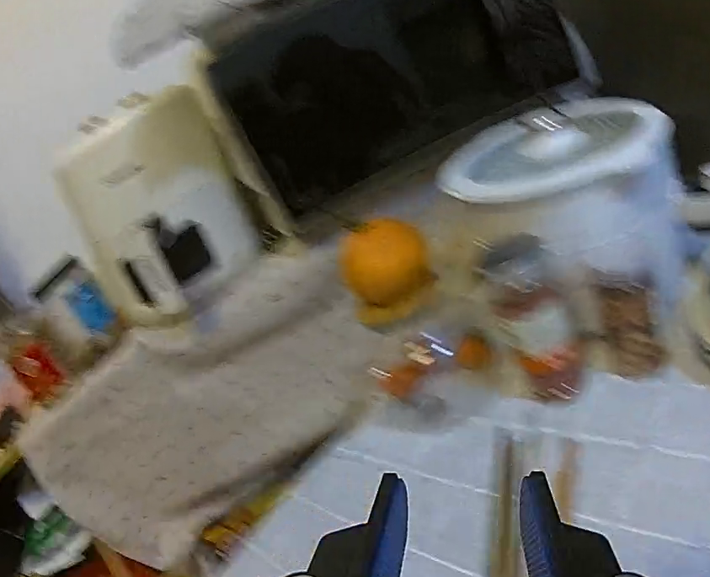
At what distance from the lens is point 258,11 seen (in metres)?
0.529

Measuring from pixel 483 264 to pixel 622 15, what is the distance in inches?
24.10

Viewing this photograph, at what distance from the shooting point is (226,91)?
559 mm

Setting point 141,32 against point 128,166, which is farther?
point 128,166

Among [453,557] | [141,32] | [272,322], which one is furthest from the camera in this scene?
[272,322]

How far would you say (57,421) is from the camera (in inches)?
27.16

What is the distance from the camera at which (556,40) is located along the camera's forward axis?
1.955 feet

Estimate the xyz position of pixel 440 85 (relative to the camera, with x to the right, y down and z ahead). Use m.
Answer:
(0.094, -0.252, 0.601)

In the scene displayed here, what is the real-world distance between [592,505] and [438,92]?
0.495 metres

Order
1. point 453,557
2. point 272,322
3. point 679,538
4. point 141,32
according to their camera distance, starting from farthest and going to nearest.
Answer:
1. point 272,322
2. point 141,32
3. point 453,557
4. point 679,538

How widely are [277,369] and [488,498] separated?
0.412m

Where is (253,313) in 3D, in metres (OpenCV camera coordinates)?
(-0.137, 0.031, 0.692)

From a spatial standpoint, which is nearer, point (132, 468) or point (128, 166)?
point (128, 166)

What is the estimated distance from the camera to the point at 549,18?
1.911 feet

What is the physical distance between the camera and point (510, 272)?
384 mm

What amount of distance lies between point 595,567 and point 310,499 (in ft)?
1.502

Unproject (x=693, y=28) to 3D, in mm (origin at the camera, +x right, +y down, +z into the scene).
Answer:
(451, -400, 562)

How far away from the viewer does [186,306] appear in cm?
68.3

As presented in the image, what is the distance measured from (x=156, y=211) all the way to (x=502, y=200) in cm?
44.1

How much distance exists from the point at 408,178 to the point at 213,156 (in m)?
0.272

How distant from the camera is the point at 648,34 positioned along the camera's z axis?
65.8cm

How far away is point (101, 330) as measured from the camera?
2.319 ft

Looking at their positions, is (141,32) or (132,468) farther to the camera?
(132,468)
